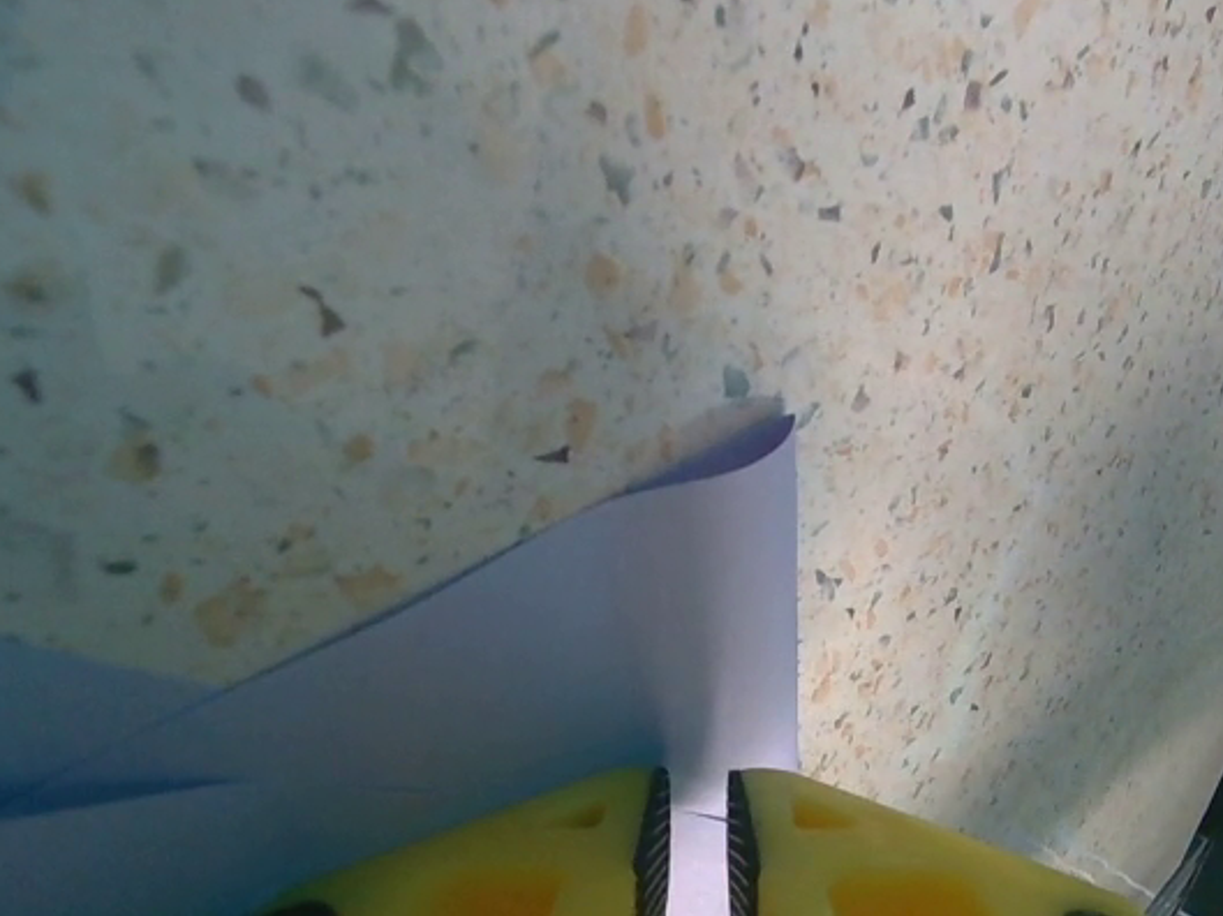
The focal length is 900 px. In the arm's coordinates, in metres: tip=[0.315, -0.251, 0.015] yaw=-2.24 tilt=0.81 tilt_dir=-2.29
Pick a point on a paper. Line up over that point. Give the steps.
Paper: at (523, 690)
Spot straight below the gripper: (671, 791)
Gap right in the image ≈ -0.016 m
Gap up in the image ≈ 0.024 m
Image right, in the arm's axes = (cos(yaw), sin(yaw)) = (cos(-2.24), sin(-2.24)) = (-0.620, -0.784)
Image up, in the arm's axes = (-sin(yaw), cos(yaw)) = (0.784, -0.620)
Move = gap right * image right + gap up * image up = -0.016 * (-0.620, -0.784) + 0.024 * (0.784, -0.620) = (0.029, -0.002) m
Goal = tip + move = (0.315, -0.251) + (0.029, -0.002) = (0.344, -0.253) m
Length of the move = sqrt(0.029^2 + (-0.002)^2) = 0.029 m
Already lined up (within 0.02 m)? 0.029 >= 0.02, so no
